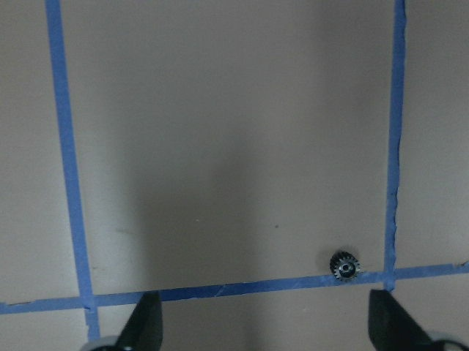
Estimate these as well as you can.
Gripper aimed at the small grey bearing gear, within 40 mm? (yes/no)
No.
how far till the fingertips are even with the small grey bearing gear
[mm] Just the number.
109
